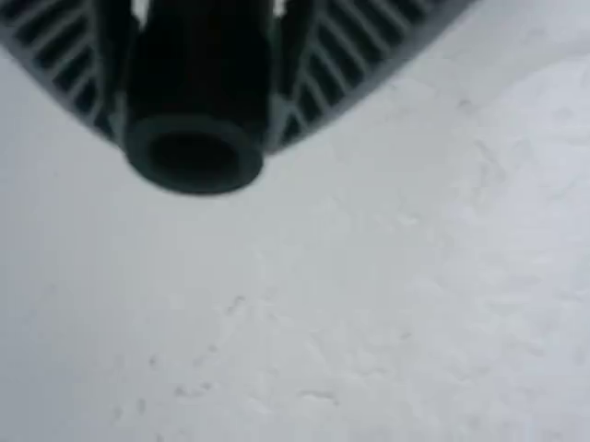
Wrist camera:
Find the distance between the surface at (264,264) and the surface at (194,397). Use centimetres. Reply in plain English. Looks like 8.3 centimeters.
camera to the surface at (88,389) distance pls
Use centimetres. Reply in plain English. The depth is 23.7 centimeters.
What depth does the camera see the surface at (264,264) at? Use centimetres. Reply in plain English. Maybe 23.8 centimeters.
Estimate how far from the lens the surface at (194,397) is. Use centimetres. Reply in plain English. Maybe 23.4 centimeters.
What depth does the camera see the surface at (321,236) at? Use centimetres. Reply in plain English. About 23.9 centimeters.
